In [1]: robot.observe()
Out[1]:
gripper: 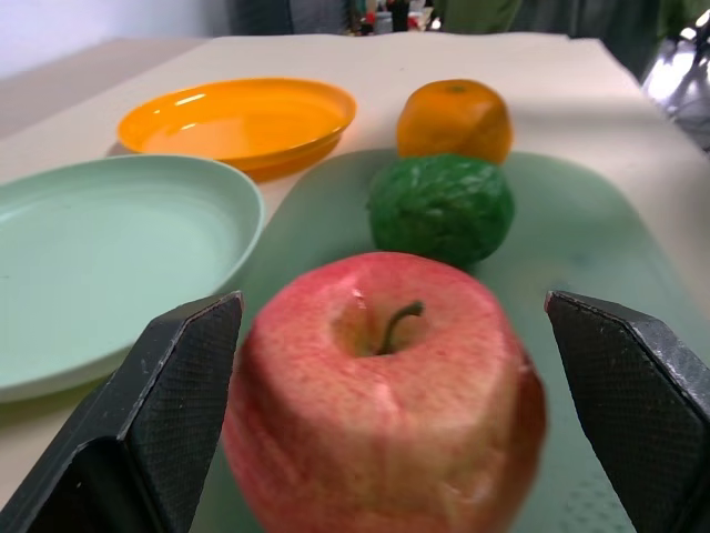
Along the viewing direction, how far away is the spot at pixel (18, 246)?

0.243 meters

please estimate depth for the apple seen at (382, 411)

0.080 meters

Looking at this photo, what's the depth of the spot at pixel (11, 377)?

0.170 meters

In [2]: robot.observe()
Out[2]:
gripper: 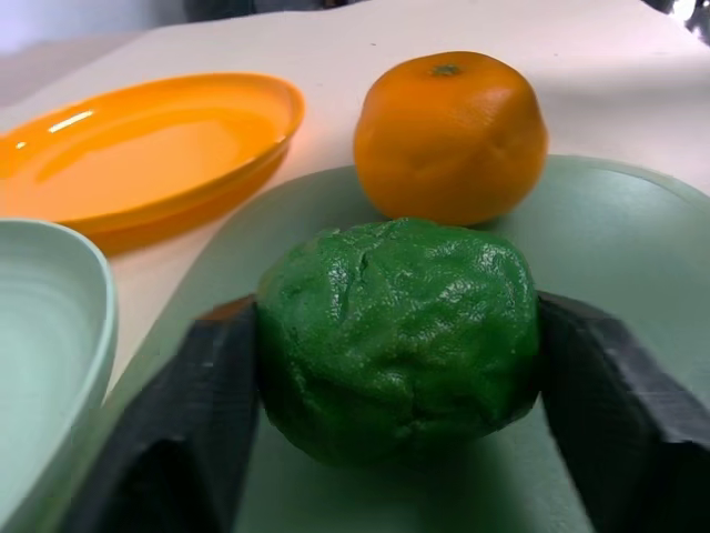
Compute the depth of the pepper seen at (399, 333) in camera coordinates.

0.078 meters

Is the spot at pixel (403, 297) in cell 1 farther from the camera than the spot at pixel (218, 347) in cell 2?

yes

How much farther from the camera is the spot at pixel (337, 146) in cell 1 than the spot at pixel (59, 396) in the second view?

0.217 meters

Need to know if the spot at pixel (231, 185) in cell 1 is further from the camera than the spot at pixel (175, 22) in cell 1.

no

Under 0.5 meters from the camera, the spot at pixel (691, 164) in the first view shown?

yes

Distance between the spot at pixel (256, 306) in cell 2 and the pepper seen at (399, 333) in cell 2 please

0.033 meters

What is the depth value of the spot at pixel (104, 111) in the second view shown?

0.317 meters

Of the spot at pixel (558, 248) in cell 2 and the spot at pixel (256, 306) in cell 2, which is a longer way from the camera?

the spot at pixel (558, 248) in cell 2

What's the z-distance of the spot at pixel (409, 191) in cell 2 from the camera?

0.153 meters

